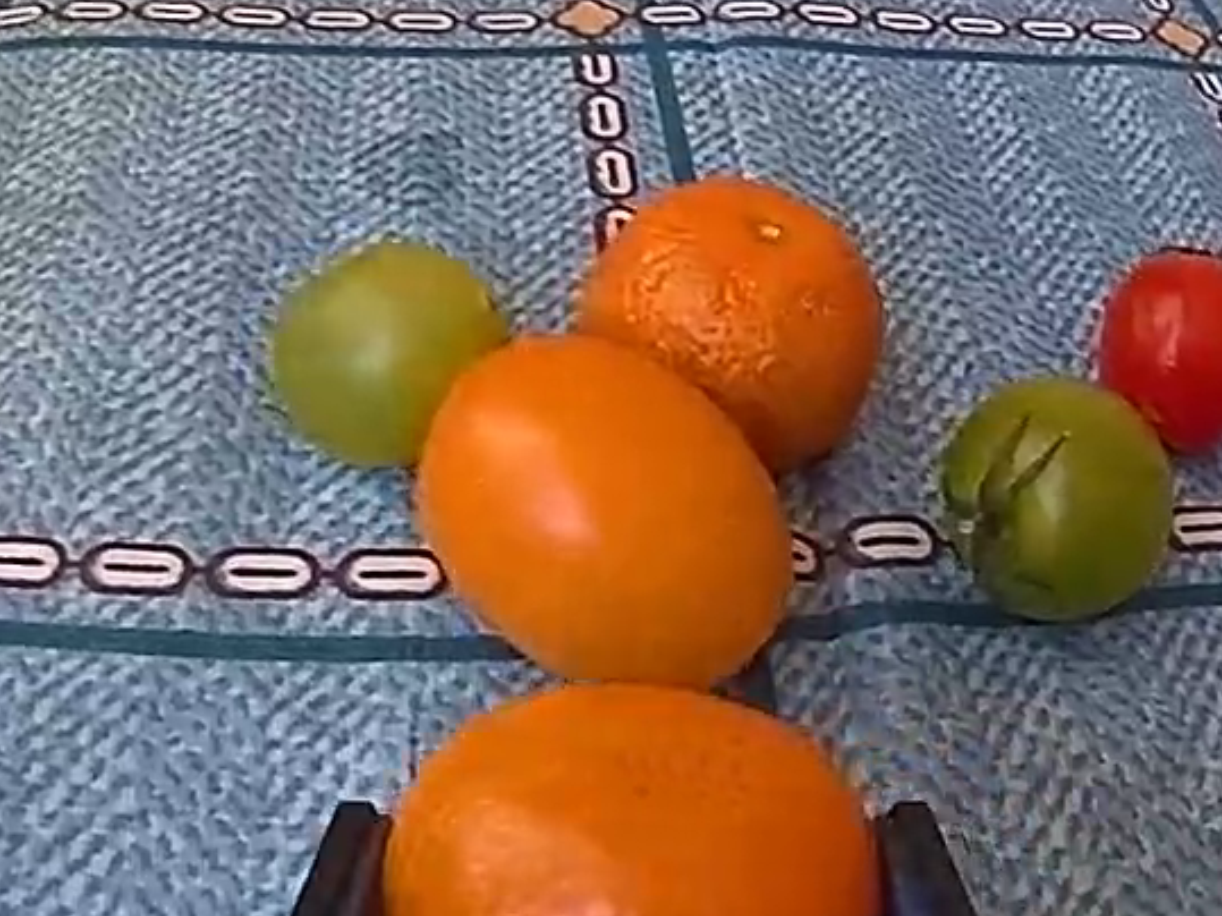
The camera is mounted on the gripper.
Q1. If this photo were mirrored horizontally, would the smooth orange fruit at [601, 509] appear to the right or left of the round green tomato at [384, 345]? Answer in JSON.
A1. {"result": "left"}

Q2. Which side of the round green tomato at [384, 345] would you tap to send it away from the middle of the picture, right or left? Answer in JSON.
A2. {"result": "right"}

Q3. Reading the photo as a north-up map, which of the smooth orange fruit at [601, 509] or the round green tomato at [384, 345] would you reach first when walking in from its southern edge? Answer in JSON.
A3. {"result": "the smooth orange fruit"}

